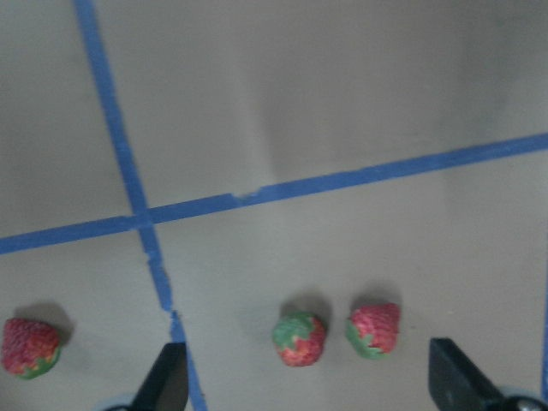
| wrist-cam vertical offset from the gripper axis to the strawberry at pixel [31, 350] | down: 3.4 centimetres |
| gripper advance to level with the strawberry at pixel [31, 350] | 6.6 centimetres |
